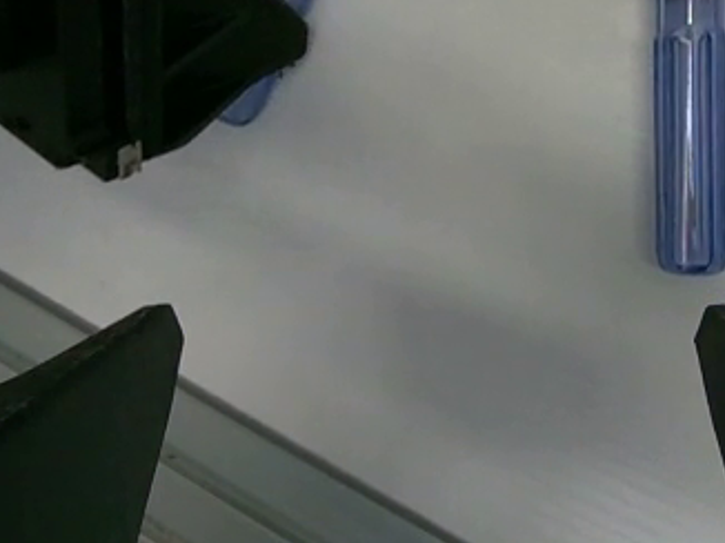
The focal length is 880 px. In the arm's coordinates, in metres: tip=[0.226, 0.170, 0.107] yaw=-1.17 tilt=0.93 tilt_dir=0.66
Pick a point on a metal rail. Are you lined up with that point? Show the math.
Metal rail: at (305, 541)
Where the gripper would land, going straight down: (570, 280)
Gap right in the image ≈ -0.090 m
Gap up in the image ≈ -0.088 m
Image right, in the arm's axes = (cos(yaw), sin(yaw)) = (cos(-1.17), sin(-1.17)) = (0.390, -0.921)
Image up, in the arm's axes = (-sin(yaw), cos(yaw)) = (0.921, 0.390)
Move = gap right * image right + gap up * image up = -0.090 * (0.390, -0.921) + (-0.088) * (0.921, 0.390) = (-0.116, 0.049) m
Goal = tip + move = (0.226, 0.170) + (-0.116, 0.049) = (0.110, 0.219) m
Distance to move = sqrt((-0.116)^2 + 0.049^2) = 0.126 m
Lined up (within 0.02 m)? 0.126 >= 0.02, so no
